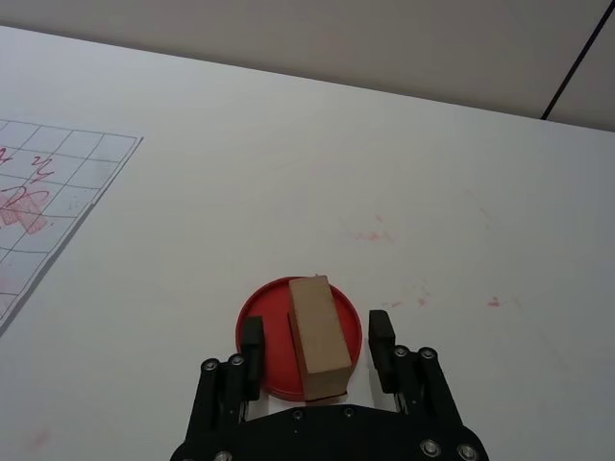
camera depth of the surface at (428, 318): 21.3 cm
depth to the stamp located at (319, 339): 15.4 cm
range the surface at (474, 289) to the stamp located at (319, 339): 12.0 cm
the surface at (474, 289) vs the surface at (515, 214) closest: the surface at (474, 289)
the surface at (86, 112) observed depth: 31.3 cm
